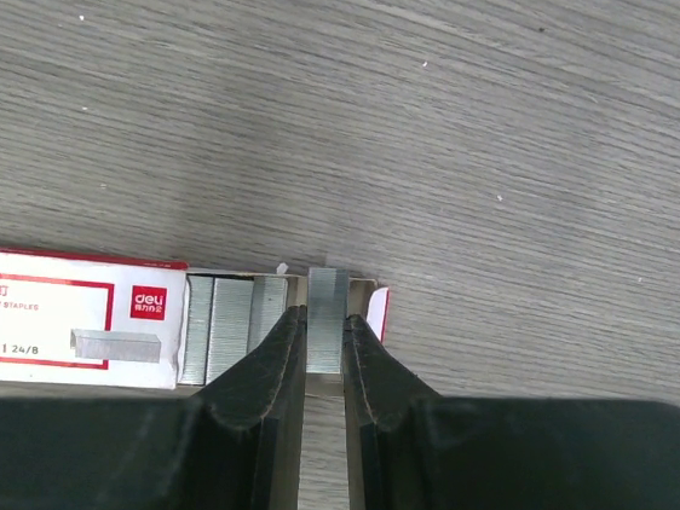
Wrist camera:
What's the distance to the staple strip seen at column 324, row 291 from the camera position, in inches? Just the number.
5.9
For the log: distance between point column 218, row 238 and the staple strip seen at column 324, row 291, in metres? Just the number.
0.039
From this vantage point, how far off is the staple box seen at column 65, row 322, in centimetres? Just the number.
13.7
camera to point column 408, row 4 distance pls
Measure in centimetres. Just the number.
15.6
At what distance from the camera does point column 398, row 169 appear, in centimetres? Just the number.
16.3
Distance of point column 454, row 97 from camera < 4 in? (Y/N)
N
